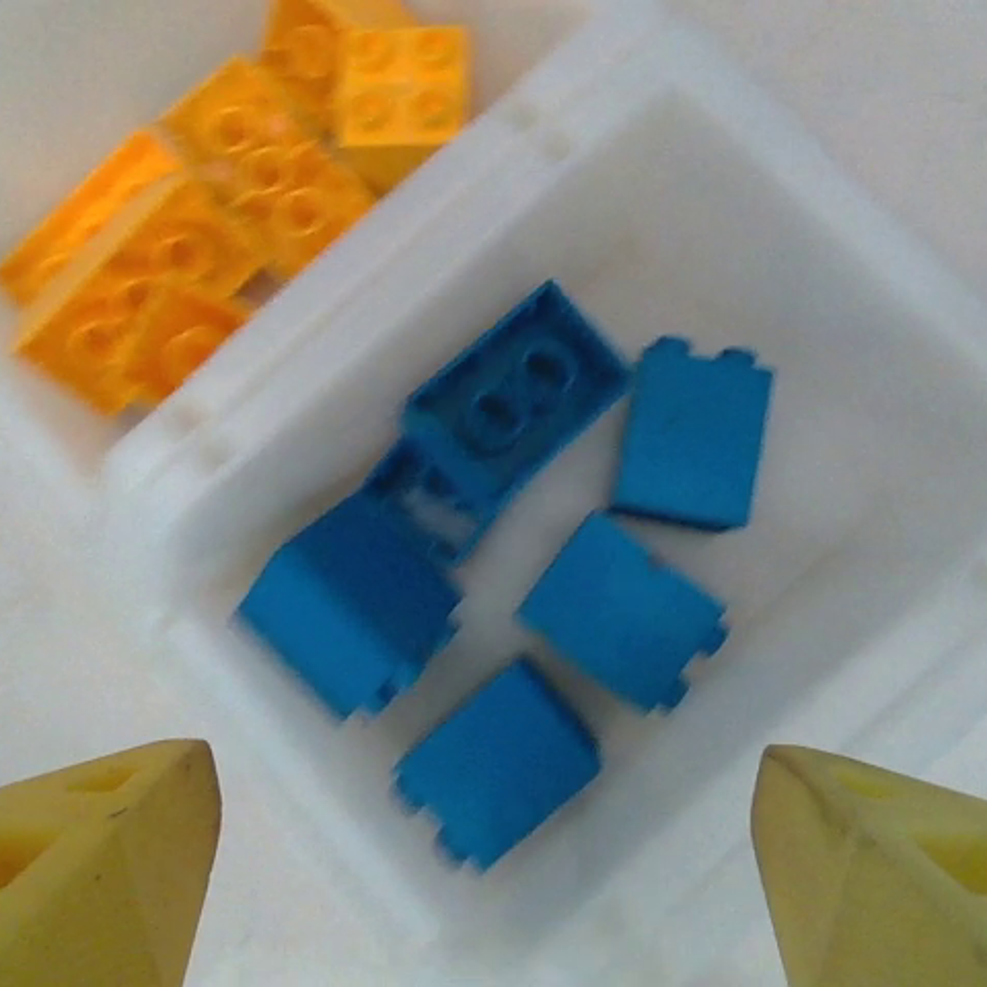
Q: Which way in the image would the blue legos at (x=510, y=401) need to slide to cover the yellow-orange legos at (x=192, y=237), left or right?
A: Left
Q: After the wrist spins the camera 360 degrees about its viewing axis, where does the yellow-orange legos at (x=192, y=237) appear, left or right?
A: Left
